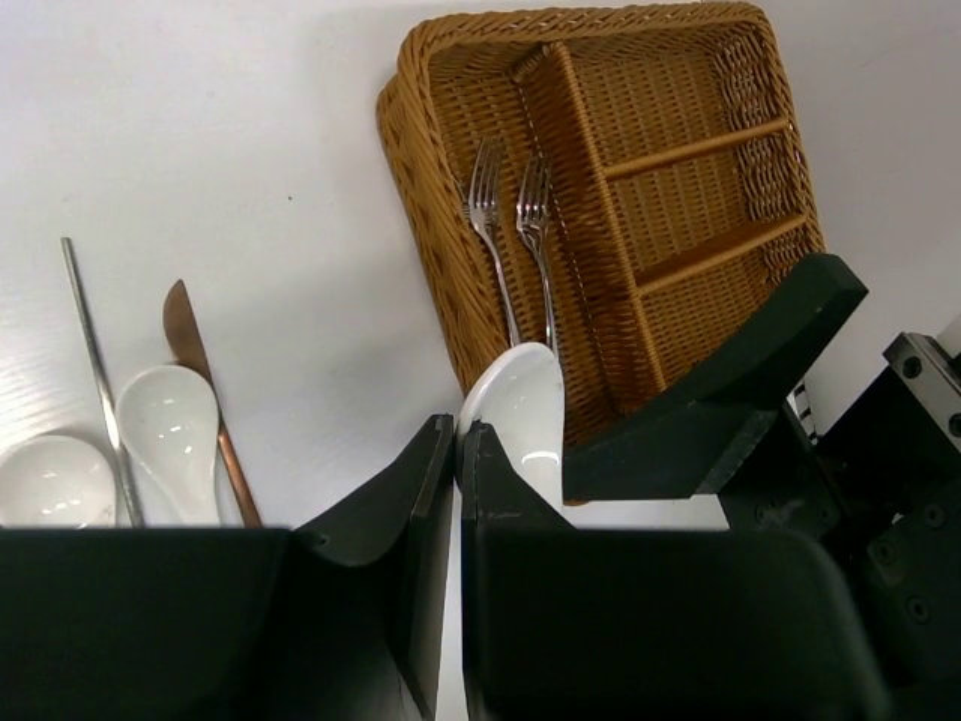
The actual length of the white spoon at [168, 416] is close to 7 cm.
